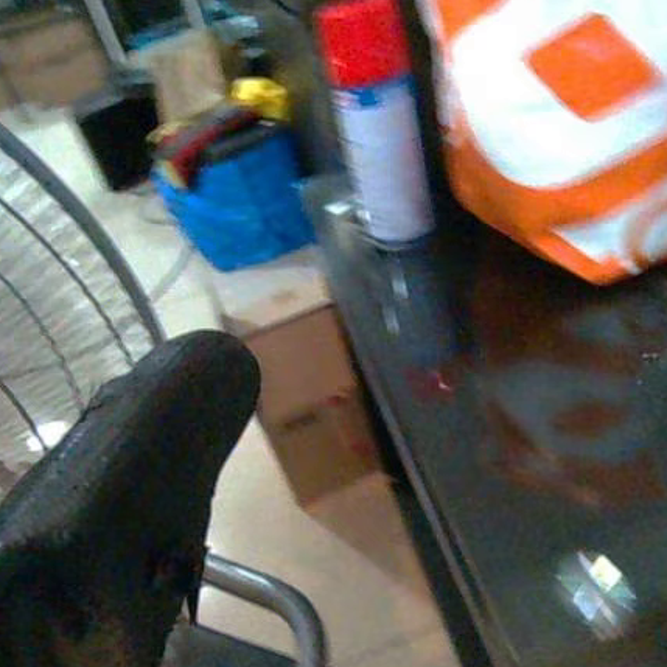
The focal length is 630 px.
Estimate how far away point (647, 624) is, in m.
0.278
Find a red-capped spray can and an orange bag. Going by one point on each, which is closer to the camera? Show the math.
Red-capped spray can: pixel (361, 31), depth ≈ 44.1 cm
Orange bag: pixel (641, 98), depth ≈ 37.6 cm
Depths: 37.6 < 44.1
Answer: orange bag
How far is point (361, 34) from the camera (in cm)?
44.2
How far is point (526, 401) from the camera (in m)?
0.394
